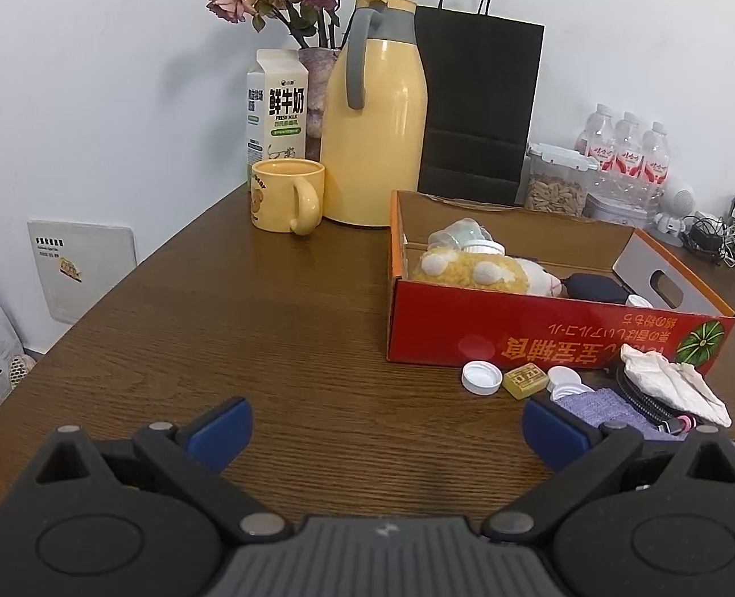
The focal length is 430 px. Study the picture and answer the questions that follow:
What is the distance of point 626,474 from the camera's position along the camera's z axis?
0.077 meters

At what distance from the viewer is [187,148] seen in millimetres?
793

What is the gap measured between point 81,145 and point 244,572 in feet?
3.582

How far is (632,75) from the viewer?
60.5 cm

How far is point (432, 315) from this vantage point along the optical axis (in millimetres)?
293

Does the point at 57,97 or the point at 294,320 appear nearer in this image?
the point at 294,320

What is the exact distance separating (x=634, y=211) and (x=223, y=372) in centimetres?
67.5

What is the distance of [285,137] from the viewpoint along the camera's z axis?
0.598 meters

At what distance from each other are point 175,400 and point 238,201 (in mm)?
419

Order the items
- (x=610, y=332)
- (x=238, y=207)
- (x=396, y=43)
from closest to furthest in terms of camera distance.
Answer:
(x=610, y=332) → (x=396, y=43) → (x=238, y=207)

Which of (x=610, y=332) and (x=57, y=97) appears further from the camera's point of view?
(x=57, y=97)

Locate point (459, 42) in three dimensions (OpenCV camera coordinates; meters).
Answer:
(0.137, -0.391, 0.554)

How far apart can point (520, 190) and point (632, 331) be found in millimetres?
431

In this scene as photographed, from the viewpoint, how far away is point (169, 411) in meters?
0.256

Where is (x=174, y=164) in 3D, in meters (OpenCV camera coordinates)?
(-0.416, -0.283, 0.813)

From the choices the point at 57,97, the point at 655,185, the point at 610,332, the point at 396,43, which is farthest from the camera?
the point at 57,97

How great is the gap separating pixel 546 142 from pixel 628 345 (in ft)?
1.777

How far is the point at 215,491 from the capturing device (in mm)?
69

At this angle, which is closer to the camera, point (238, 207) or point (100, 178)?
point (238, 207)

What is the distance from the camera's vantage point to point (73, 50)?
27.24 inches

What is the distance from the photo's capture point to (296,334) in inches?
13.58

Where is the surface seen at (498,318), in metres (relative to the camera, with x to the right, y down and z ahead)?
(0.093, 0.014, 0.291)

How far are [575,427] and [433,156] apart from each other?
0.604 meters
